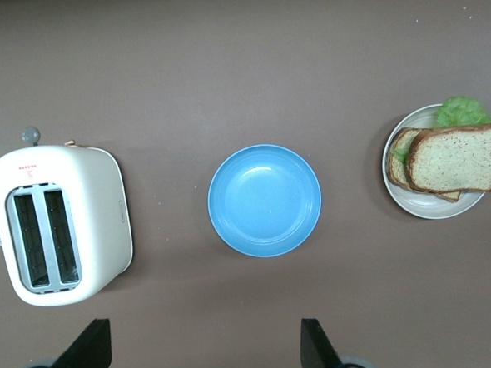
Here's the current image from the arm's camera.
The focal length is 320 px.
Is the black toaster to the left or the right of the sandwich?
The toaster is white, not black, and it is to the left of the sandwich.
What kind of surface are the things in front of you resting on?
They are on a plain, flat, grey-brown surface.
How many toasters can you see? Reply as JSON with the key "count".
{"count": 1}
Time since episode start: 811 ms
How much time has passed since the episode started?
811 ms
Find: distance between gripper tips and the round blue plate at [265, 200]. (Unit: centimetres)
Approximately 42.6 centimetres.
